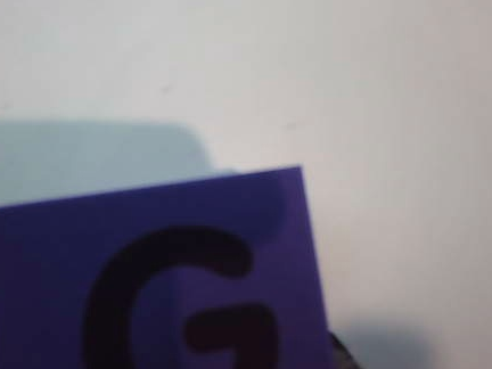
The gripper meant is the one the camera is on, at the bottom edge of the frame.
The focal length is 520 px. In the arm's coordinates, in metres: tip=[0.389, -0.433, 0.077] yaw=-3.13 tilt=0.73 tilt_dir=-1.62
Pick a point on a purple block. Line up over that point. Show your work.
Purple block: pixel (166, 300)
Where the gripper would land: (182, 352)
Error right in the image ≈ -0.002 m
Error up in the image ≈ 0.010 m
Image right, in the arm's axes = (cos(yaw), sin(yaw)) = (cos(-3.13), sin(-3.13)) = (-1.000, -0.012)
Image up, in the arm's axes = (-sin(yaw), cos(yaw)) = (0.012, -1.000)
Move = error right × image right + error up × image up = -0.002 × (-1.000, -0.012) + 0.010 × (0.012, -1.000) = (0.002, -0.010) m
New position = tip + move = (0.389, -0.433) + (0.002, -0.010) = (0.391, -0.443) m
Distance to move = √(0.002² + (-0.010)²) = 0.010 m
Lined up before the move (within 0.02 m)? 0.010 < 0.02, so yes
